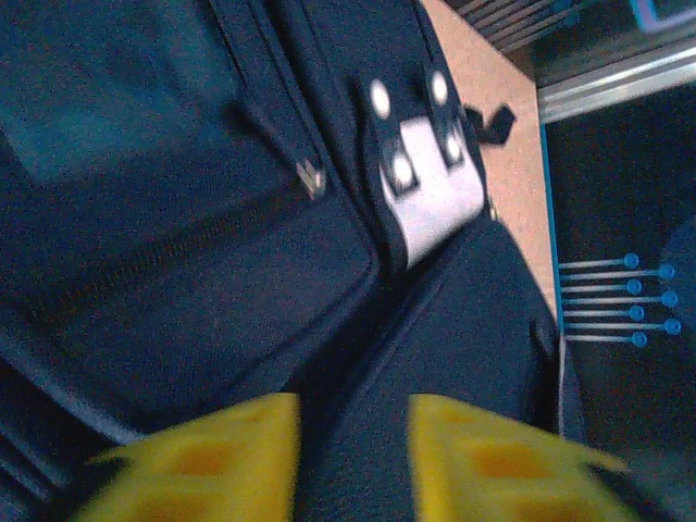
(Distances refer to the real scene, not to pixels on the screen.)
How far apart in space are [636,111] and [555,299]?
0.949ft

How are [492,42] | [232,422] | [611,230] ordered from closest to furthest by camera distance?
[232,422] < [492,42] < [611,230]

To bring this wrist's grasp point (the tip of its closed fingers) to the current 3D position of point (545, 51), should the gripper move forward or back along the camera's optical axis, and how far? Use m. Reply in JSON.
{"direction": "forward", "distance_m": 0.451}

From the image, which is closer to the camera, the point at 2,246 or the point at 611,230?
the point at 2,246

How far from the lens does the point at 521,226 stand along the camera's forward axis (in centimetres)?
53.5

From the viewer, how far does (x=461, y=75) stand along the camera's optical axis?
1.473 feet

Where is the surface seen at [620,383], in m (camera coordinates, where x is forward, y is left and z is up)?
(0.597, -0.388, -0.175)

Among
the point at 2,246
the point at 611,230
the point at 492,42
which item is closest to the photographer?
the point at 2,246

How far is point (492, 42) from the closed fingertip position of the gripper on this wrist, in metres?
0.546

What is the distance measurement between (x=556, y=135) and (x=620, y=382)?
38.2 cm

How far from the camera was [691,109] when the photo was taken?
0.551 metres

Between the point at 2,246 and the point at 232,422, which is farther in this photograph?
the point at 2,246

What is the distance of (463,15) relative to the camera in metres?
0.460

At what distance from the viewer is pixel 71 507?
0.053m

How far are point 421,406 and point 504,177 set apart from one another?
0.475m

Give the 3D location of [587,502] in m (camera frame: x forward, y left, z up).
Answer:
(0.054, -0.031, -0.031)

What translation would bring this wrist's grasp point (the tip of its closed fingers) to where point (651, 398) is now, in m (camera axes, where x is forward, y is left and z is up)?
(0.479, -0.414, -0.155)

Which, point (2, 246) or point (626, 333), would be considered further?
point (626, 333)

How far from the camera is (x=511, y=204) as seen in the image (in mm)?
517

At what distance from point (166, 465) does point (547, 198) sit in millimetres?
691

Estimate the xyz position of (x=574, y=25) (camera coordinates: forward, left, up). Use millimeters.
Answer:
(490, -266, 275)

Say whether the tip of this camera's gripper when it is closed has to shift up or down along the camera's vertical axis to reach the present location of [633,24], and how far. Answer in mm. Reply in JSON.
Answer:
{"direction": "up", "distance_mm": 314}

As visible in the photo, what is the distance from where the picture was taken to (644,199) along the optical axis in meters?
0.585

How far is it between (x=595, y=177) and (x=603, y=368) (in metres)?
0.281

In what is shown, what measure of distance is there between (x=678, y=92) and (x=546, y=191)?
201mm

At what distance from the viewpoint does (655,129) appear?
57.7cm

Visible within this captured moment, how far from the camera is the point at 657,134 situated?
57.5cm
